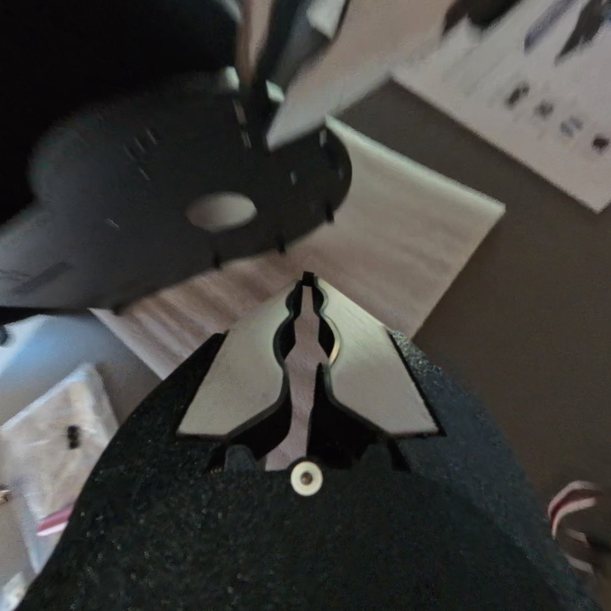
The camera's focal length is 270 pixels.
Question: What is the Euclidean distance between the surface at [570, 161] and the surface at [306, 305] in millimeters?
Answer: 207

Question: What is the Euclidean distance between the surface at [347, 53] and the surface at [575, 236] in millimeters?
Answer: 192

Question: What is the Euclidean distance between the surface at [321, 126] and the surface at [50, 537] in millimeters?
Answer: 500

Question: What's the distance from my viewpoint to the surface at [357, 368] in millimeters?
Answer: 81

